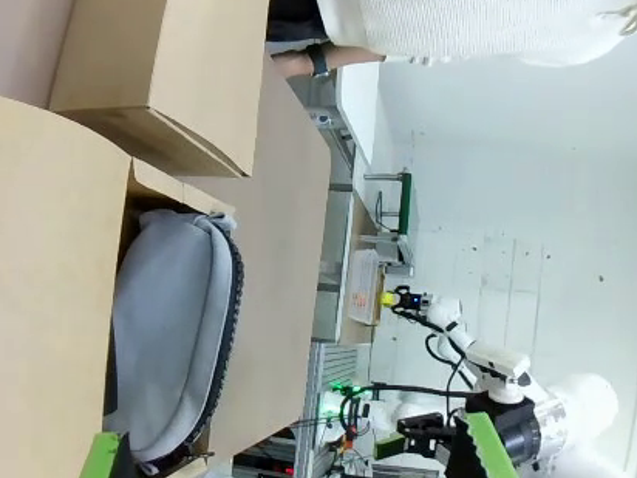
Input: Does the point at column 549, row 152 appear deeper in the image than the point at column 141, row 437?
(a) No
(b) Yes
Output: b
Input: Compare the pale grey pouch at column 170, row 334 with the point at column 316, row 115: which one is closer to the camera?
(a) the pale grey pouch at column 170, row 334
(b) the point at column 316, row 115
Output: a
Input: When you look at this picture and think about how far things are from the camera, which would you say is nearer, the point at column 583, row 313 or the point at column 237, row 379?
(a) the point at column 237, row 379
(b) the point at column 583, row 313
Output: a
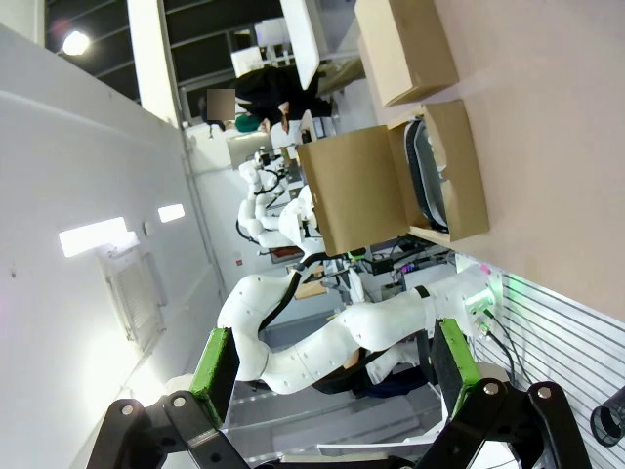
Input: Does the box at column 464, row 187 appear deeper in the image than the point at column 158, row 83?
(a) Yes
(b) No
Output: b
Input: Compare the point at column 192, row 61 with the point at column 31, row 389: which one is closer to the camera?
(a) the point at column 31, row 389
(b) the point at column 192, row 61
Output: a
Input: When you look at this picture and think about how far things are from the camera, which would you say is nearer, the point at column 260, row 55 or the point at column 534, row 174?
(a) the point at column 534, row 174
(b) the point at column 260, row 55
Output: a
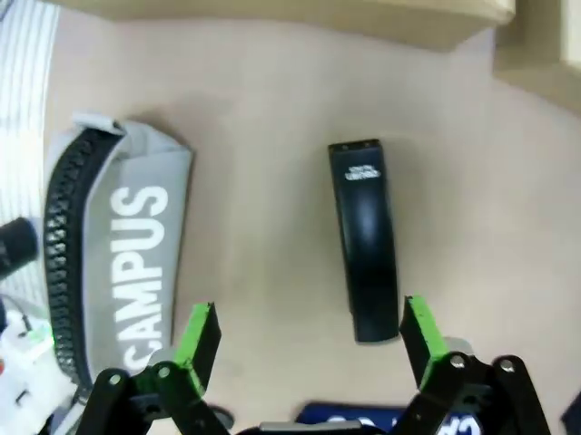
Input: Does the black stapler at column 367, row 241 appear deeper in the image than the point at column 139, row 120?
(a) Yes
(b) No
Output: b
Input: Compare the point at column 144, row 166 with the point at column 121, row 331: which one is closer to the camera?
(a) the point at column 144, row 166
(b) the point at column 121, row 331
Output: a
Input: When you look at this picture and think about how far things are from the camera, which would you say is nearer, the point at column 124, row 129 or the point at column 223, row 127?
(a) the point at column 124, row 129
(b) the point at column 223, row 127
Output: a
